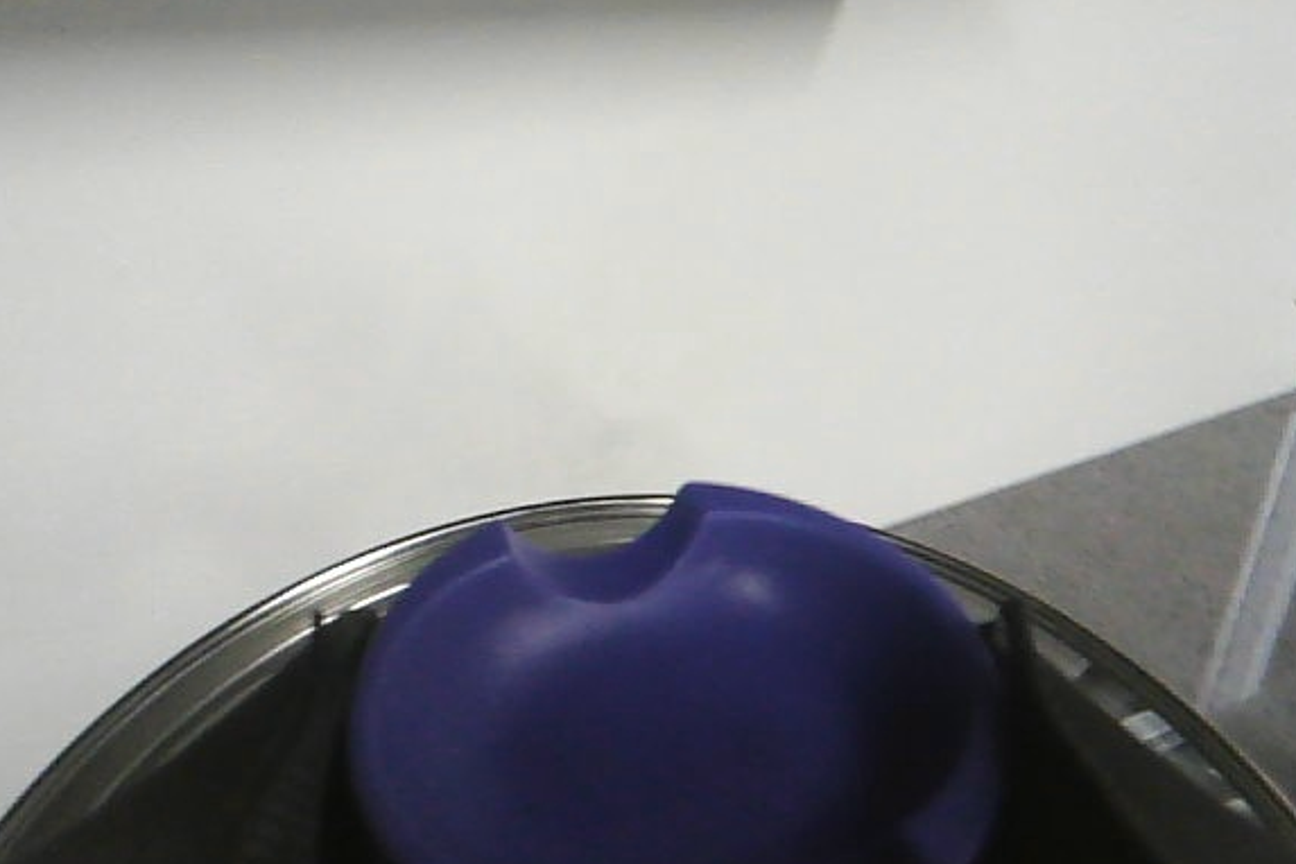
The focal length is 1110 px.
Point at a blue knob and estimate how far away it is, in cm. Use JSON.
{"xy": [700, 745], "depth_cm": 9.2}
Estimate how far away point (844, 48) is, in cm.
44.5
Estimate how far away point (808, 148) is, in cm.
45.5
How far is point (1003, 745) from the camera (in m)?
0.089
